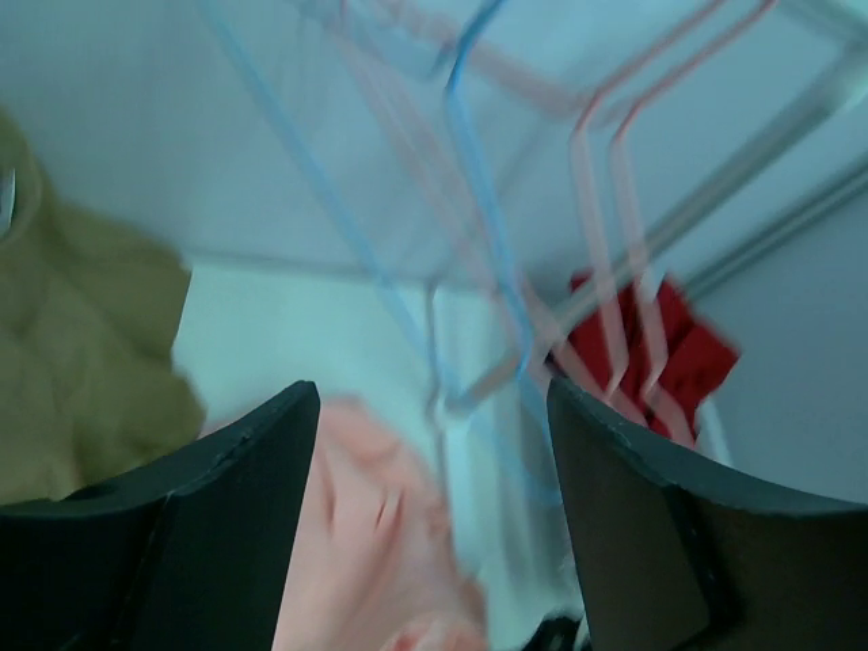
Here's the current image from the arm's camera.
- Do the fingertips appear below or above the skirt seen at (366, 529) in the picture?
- above
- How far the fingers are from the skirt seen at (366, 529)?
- 42.4 cm
